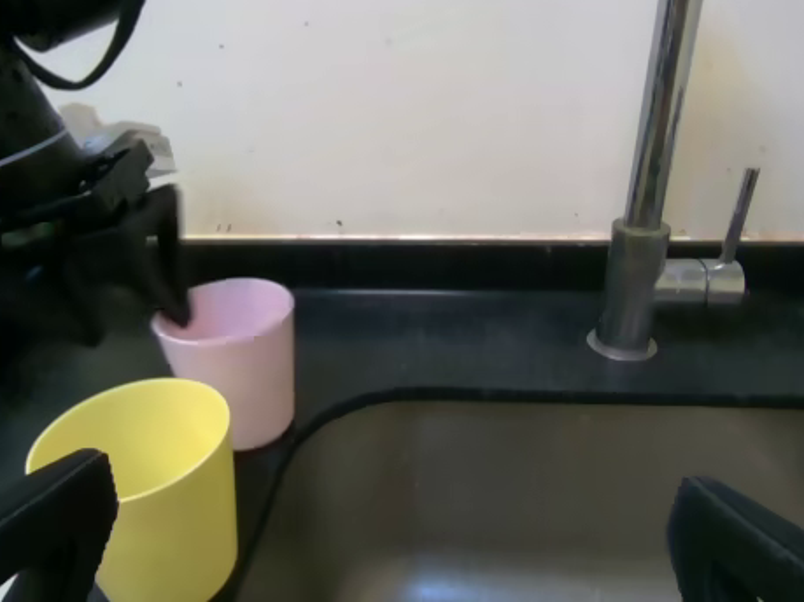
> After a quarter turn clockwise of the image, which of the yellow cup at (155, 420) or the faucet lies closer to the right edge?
The faucet.
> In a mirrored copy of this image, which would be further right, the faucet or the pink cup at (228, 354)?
The pink cup.
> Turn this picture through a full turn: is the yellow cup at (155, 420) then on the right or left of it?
Left.
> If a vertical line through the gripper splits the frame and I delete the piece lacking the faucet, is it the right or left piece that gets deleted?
Left.
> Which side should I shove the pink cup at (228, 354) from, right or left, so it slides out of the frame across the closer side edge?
Right.
